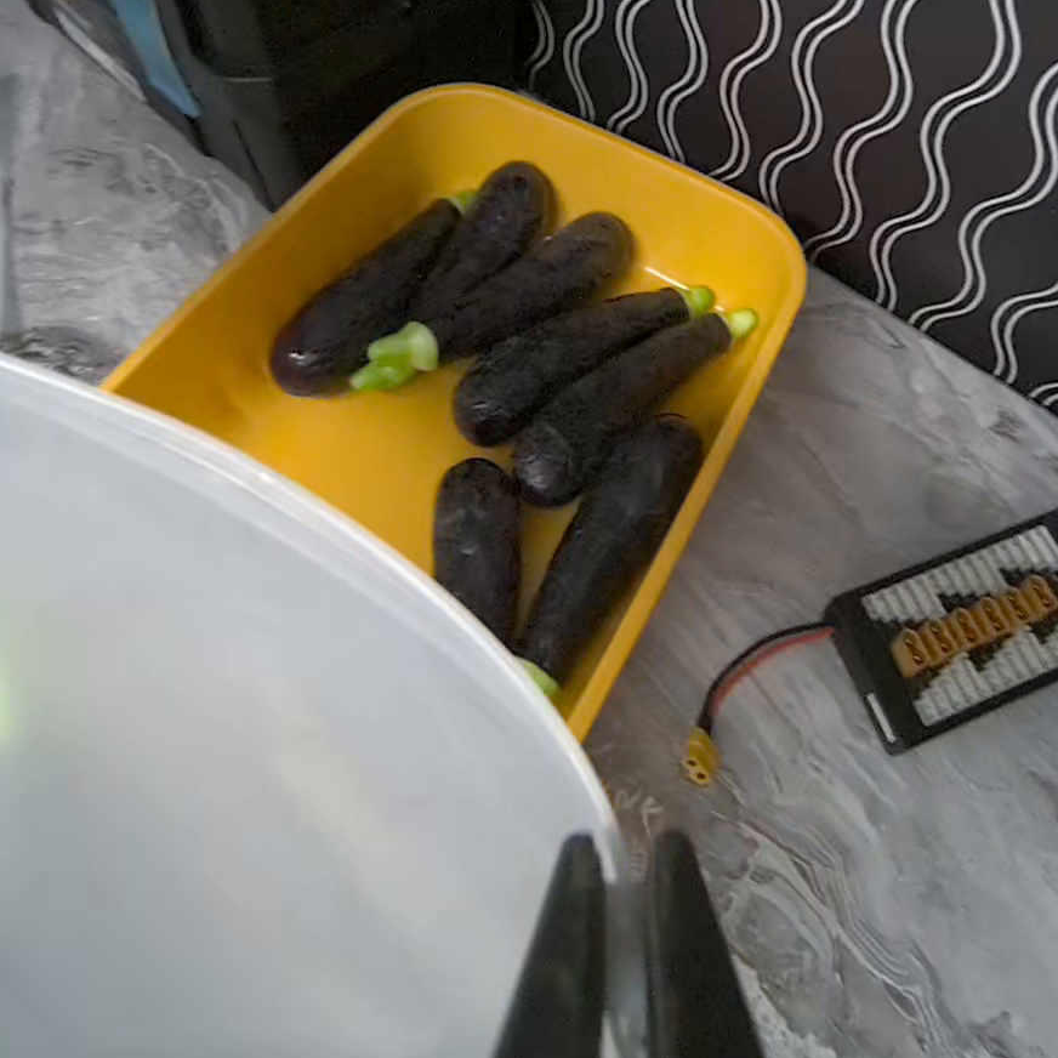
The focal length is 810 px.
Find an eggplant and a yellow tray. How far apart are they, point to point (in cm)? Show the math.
Eggplant: at (367, 300), depth ~ 41.8 cm
Yellow tray: at (367, 451), depth ~ 41.9 cm
Offset in the image plane ~ 7.2 cm
Depth offset = 41.9 - 41.8 = 0.1 cm
Straight-line distance = sqrt(offset in the image plane**2 + depth offset**2) = sqrt(7.2**2 + 0.1**2) = 7.2 cm
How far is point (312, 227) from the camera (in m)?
0.416
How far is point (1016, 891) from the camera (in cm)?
34.0
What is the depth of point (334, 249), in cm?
43.1
